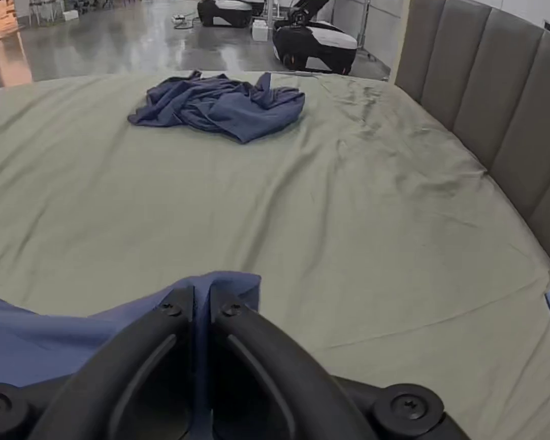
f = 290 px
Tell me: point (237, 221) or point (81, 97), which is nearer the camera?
The closer one is point (237, 221).
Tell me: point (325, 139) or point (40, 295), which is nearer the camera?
The closer one is point (40, 295).
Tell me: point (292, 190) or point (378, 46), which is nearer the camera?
The closer one is point (292, 190).
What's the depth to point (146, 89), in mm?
It's about 629 mm away.
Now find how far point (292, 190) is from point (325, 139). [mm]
It comes to 179 mm.
